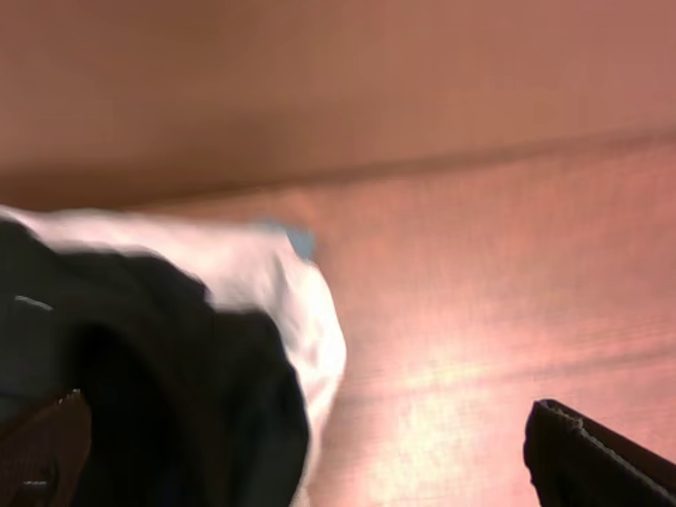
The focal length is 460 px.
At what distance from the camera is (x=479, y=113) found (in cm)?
30.1

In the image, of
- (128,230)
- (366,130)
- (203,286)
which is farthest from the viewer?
(366,130)

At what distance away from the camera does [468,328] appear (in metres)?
0.336

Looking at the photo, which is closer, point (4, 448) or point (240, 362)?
point (4, 448)

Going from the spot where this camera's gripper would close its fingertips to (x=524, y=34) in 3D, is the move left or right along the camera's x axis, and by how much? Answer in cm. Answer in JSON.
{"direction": "right", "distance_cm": 9.8}

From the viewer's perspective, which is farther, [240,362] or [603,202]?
[603,202]

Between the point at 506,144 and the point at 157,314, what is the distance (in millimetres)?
280

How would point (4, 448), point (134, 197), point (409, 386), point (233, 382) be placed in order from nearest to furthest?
point (4, 448), point (233, 382), point (409, 386), point (134, 197)

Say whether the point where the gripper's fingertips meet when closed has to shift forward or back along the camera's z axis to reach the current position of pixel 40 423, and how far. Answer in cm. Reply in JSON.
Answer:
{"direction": "back", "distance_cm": 1.9}

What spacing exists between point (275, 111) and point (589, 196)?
259 millimetres

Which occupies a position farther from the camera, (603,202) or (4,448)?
(603,202)

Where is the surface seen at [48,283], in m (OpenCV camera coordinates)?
(-0.139, 0.014, 0.210)

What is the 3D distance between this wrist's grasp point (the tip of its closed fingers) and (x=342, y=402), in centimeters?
23.4

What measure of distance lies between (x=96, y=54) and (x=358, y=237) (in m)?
0.215

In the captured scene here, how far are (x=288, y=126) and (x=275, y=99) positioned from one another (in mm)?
30

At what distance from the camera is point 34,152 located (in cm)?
26.3

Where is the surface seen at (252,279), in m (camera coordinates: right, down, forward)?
(-0.045, 0.014, 0.239)

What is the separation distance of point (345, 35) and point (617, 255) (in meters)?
0.273

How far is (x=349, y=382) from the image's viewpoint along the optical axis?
1.058 feet

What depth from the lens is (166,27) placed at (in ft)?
0.611

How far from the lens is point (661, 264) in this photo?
355mm

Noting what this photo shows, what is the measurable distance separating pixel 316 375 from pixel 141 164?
181 millimetres

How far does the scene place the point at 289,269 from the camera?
0.244 metres

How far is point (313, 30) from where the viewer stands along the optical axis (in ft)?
0.662

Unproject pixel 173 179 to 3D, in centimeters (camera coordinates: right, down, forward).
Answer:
(-12.0, -5.4, 32.7)

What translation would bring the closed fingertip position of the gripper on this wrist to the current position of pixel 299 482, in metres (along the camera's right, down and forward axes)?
(-0.012, 0.074, 0.119)

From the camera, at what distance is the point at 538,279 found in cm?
34.9
